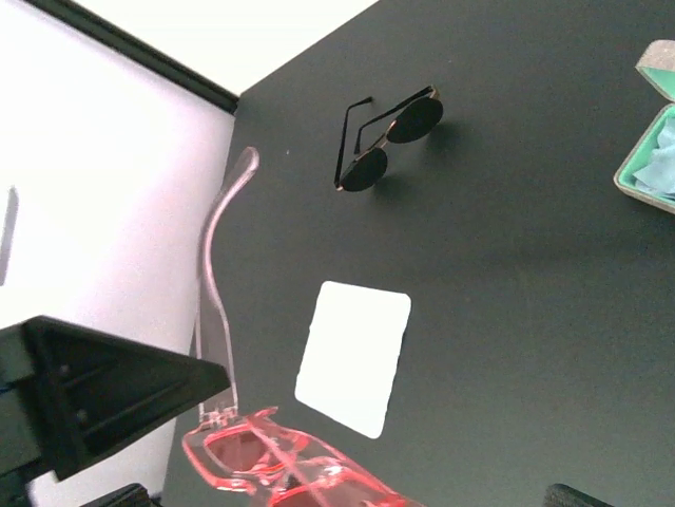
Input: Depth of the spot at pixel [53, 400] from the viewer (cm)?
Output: 17.5 cm
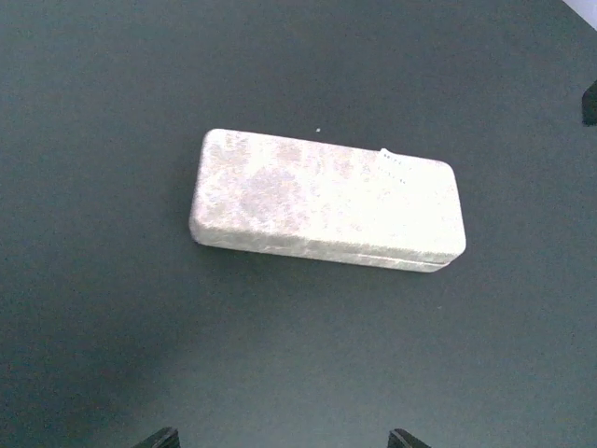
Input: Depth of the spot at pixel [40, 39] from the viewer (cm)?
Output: 27.7 cm
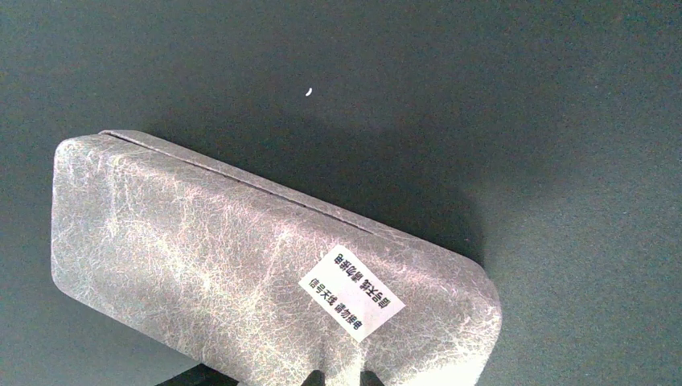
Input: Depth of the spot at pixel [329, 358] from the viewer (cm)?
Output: 11.0 cm
